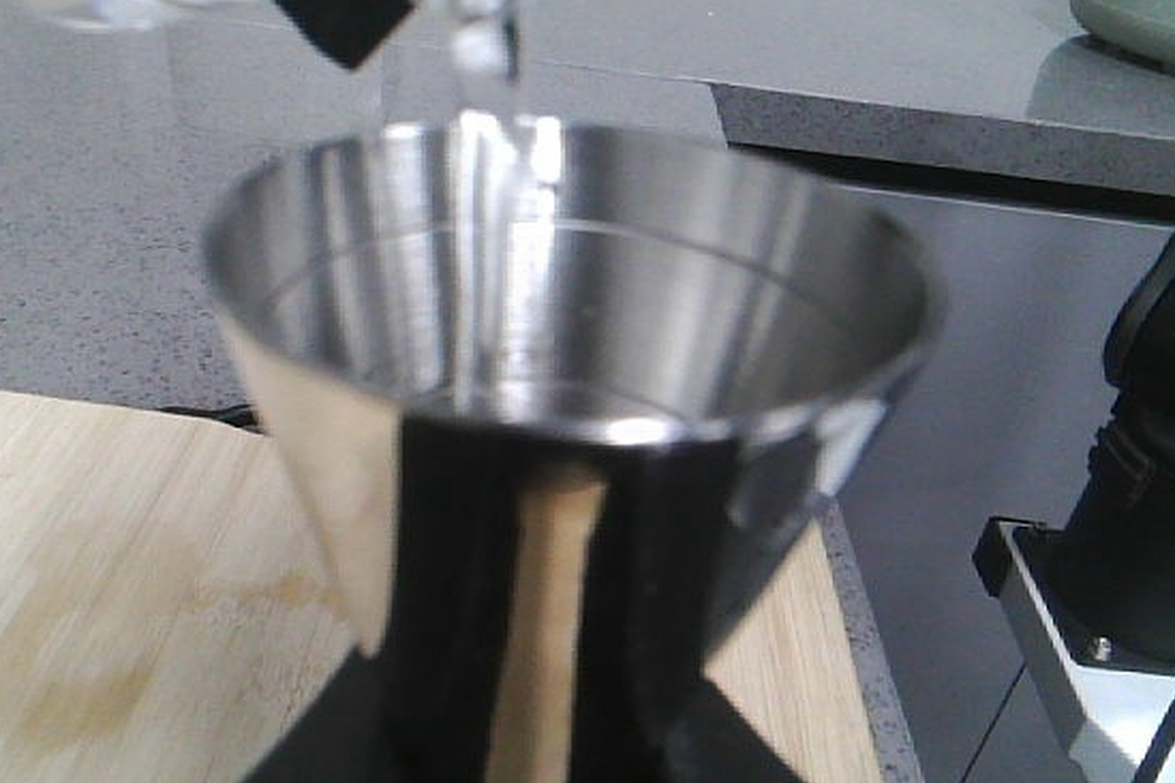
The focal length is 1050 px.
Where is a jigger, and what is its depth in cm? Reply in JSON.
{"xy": [566, 366], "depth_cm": 12.0}
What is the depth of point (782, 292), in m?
0.105
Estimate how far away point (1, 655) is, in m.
0.233
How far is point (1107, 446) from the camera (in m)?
0.401
